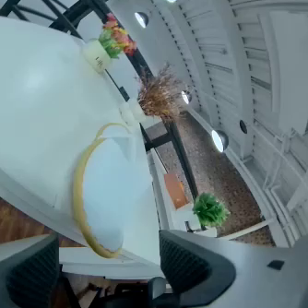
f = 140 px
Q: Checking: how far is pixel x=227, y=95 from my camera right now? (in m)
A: Close to 4.4 metres.
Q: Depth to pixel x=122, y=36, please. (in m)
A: About 0.4 metres from the camera.
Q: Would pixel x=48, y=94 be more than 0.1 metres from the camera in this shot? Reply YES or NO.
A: YES
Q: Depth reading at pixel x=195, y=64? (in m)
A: The depth is 4.6 metres.
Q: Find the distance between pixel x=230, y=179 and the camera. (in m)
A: I'd estimate 4.2 metres.
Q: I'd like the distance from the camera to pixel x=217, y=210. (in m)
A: Depth: 0.8 metres.
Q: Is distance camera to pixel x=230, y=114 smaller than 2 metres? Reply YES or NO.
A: NO
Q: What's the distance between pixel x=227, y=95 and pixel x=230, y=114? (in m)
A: About 0.7 metres apart.
